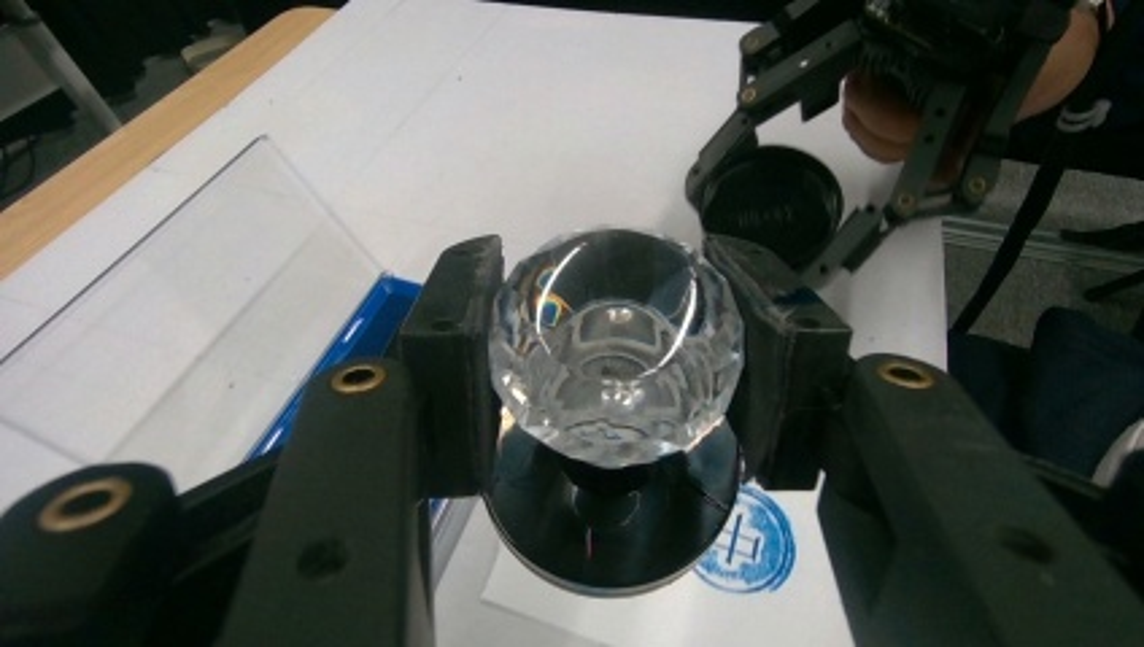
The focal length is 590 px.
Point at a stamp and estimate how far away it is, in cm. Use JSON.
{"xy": [746, 564], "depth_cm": 21.2}
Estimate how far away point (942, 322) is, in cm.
27.4
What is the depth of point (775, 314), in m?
0.086
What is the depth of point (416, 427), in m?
0.072
